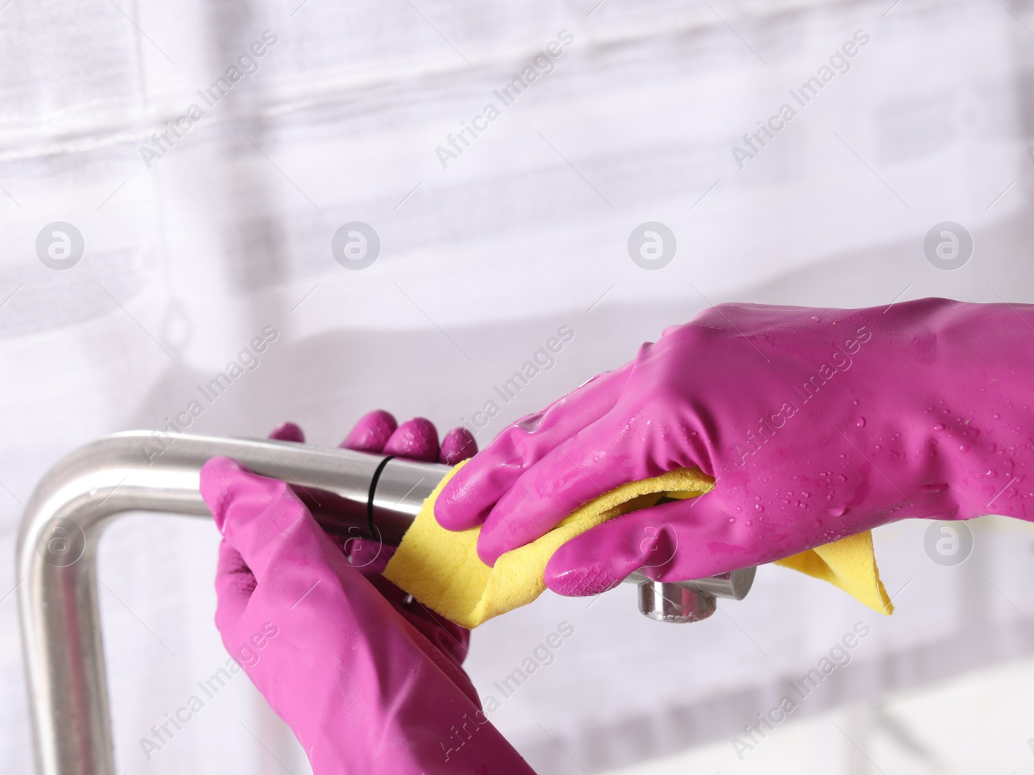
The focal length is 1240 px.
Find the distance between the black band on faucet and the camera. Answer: Close to 46 cm.
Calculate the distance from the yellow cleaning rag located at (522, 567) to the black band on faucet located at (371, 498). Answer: The distance is about 6 cm.
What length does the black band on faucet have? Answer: Roughly 3 cm at its longest.
